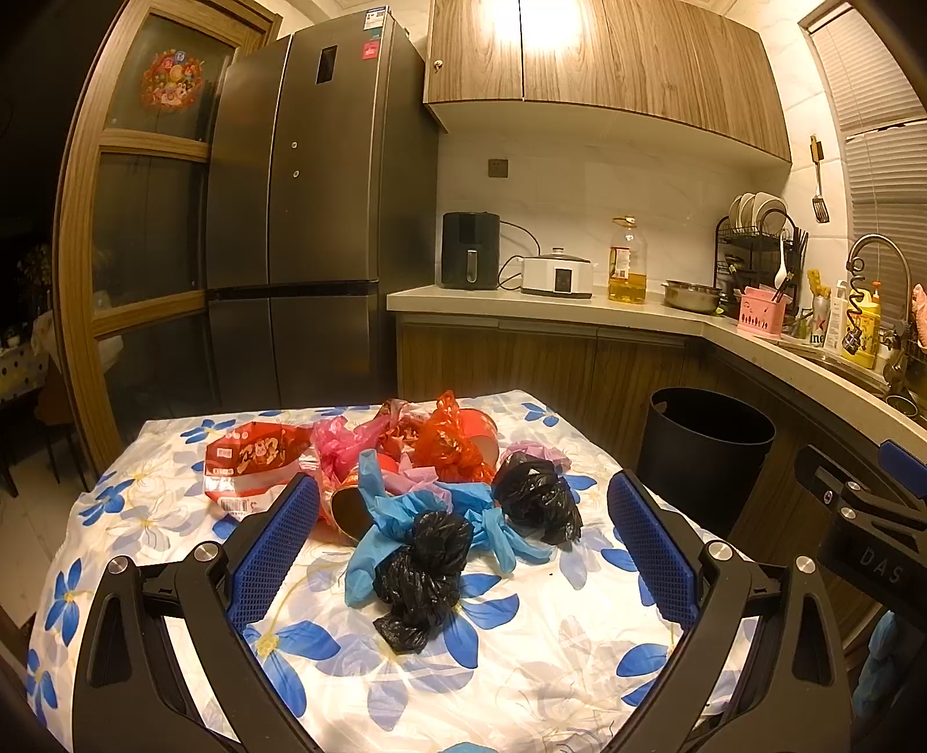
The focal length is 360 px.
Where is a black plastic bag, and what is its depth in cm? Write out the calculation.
Location: (529, 487)
Opposite edges: (512, 521), (566, 479)
Span in the image = √((566 − 512)² + (521 − 479)²) = 68 px
True span ≈ 6.3 cm
Depth = focal length × true span ÷ span in the image = 360 × 6.3 ÷ 68 = 33.4 cm
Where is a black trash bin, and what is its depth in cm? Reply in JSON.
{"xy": [706, 445], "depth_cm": 37.2}
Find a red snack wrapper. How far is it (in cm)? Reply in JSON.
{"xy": [442, 445], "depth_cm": 36.5}
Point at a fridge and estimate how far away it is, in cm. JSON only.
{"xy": [323, 189], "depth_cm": 85.5}
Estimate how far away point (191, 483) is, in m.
0.331
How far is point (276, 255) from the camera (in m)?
0.941
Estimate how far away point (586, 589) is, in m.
0.259
